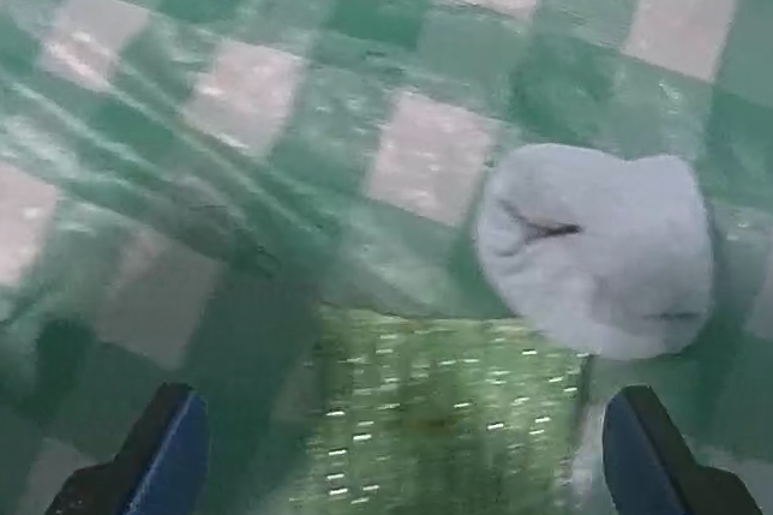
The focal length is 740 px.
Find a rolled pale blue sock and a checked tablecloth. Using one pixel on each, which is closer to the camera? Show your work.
Rolled pale blue sock: at (601, 253), depth: about 16.3 cm
Checked tablecloth: at (223, 109), depth: about 21.9 cm
Depths: 16.3 < 21.9
Closer to the camera: rolled pale blue sock
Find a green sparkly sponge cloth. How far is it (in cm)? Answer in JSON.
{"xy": [427, 505], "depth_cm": 18.7}
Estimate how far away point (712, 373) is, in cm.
19.5
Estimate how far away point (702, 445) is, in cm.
19.0
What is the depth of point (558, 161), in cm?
17.9
